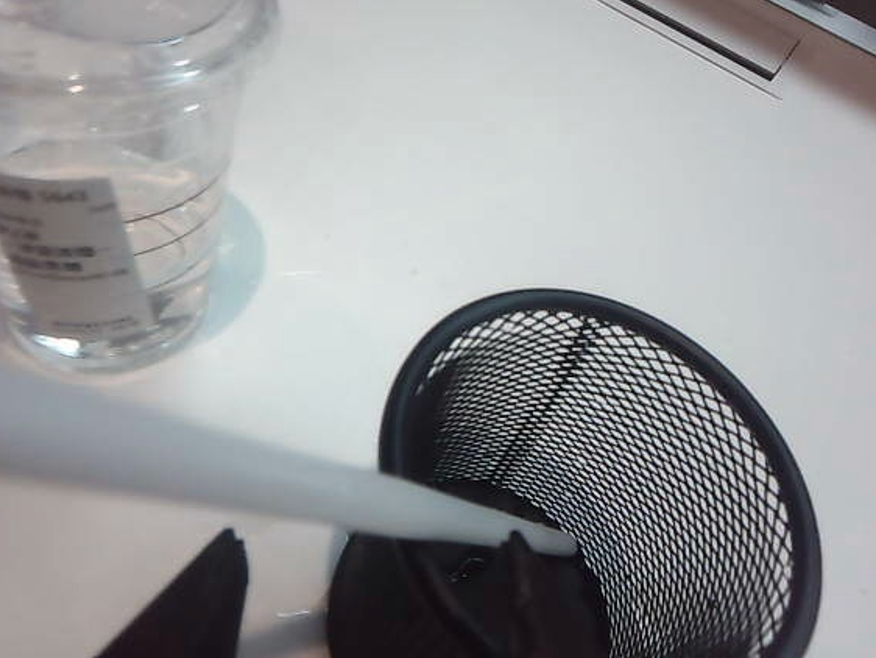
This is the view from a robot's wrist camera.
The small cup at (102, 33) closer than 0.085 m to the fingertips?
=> nope
